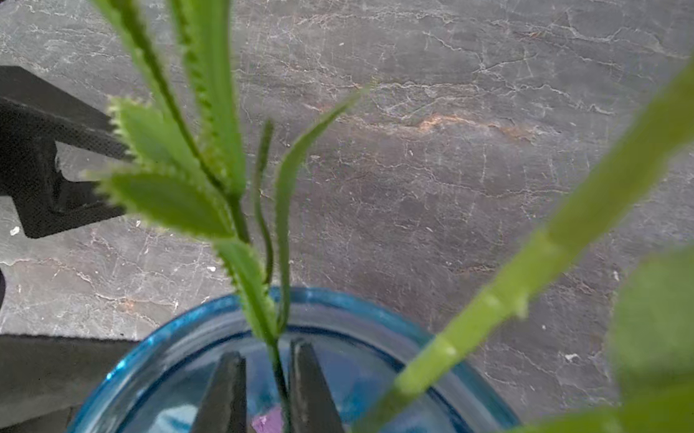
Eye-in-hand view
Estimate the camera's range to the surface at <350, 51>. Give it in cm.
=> Approx. 36.6 cm.
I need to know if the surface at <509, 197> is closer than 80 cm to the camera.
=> Yes.
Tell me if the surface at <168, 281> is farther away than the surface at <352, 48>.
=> No.
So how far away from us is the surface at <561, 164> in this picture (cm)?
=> Approx. 34.9 cm.
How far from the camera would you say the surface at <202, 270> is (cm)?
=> Approx. 30.9 cm.
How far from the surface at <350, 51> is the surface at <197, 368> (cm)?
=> Approx. 31.5 cm.
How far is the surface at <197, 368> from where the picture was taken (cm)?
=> Approx. 10.6 cm.
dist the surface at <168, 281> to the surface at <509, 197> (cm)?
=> Approx. 26.0 cm.
